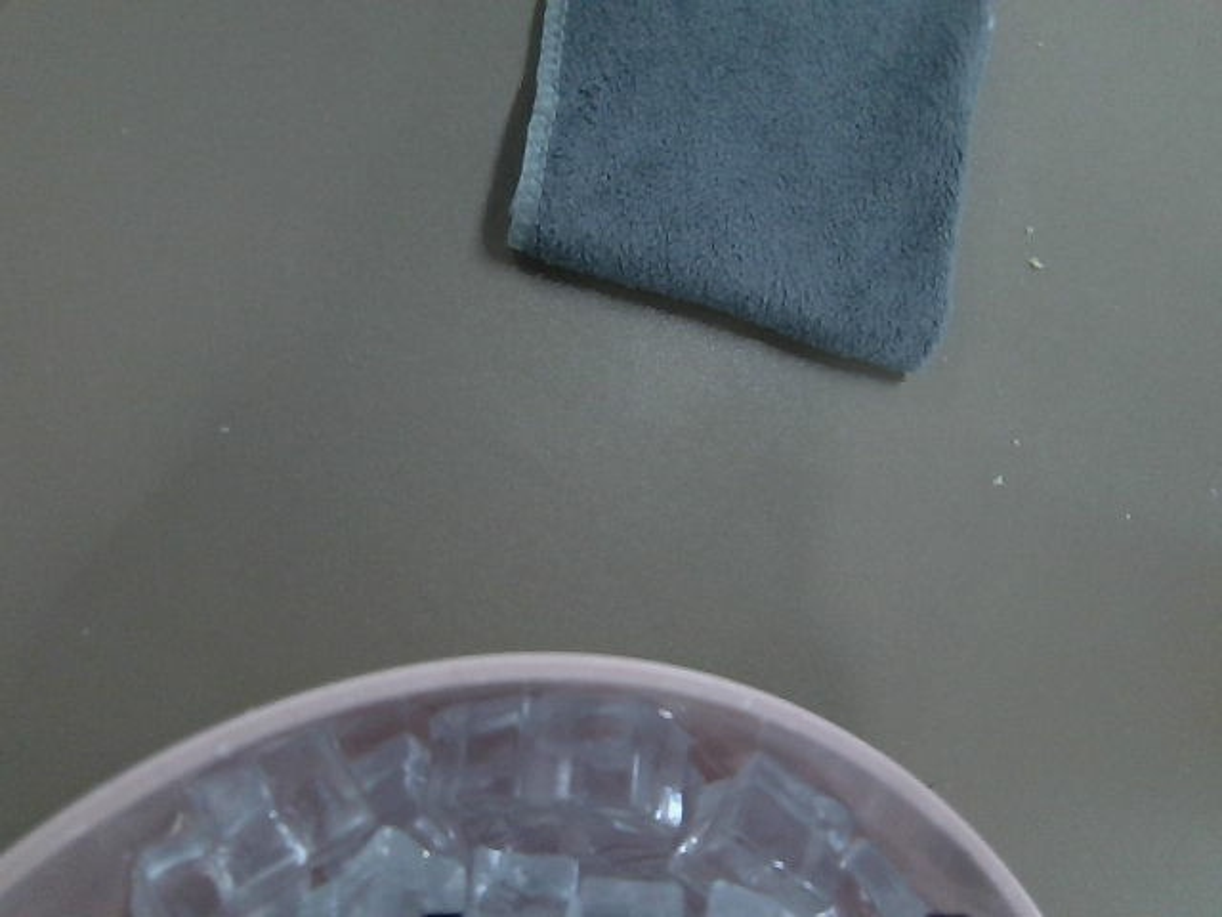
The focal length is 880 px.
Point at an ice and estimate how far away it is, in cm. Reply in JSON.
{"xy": [510, 883], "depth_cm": 15.9}
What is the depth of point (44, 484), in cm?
19.8
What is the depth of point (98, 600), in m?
0.198
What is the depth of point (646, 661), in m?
0.229
